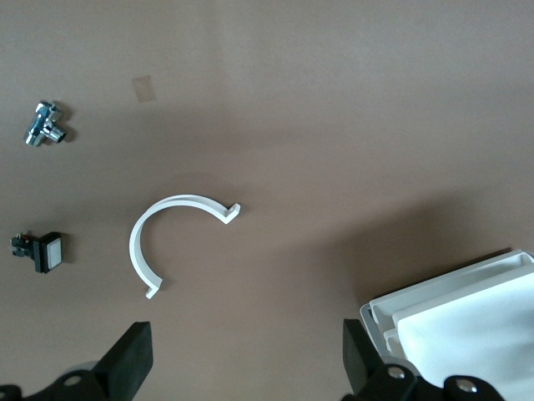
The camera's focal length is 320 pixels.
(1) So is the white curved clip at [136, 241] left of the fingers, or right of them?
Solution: Left.
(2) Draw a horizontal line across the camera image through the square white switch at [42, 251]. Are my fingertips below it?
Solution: Yes.
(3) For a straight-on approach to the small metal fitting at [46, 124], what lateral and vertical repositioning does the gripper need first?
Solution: 26.5 centimetres to the left, then 13.9 centimetres up.
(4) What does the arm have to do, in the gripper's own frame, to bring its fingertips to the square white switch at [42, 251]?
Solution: 30.0 centimetres to the left, then 2.7 centimetres down, then 27.1 centimetres forward.
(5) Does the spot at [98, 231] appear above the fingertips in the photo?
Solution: Yes.
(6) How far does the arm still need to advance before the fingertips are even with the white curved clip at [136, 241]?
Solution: 29.7 centimetres.
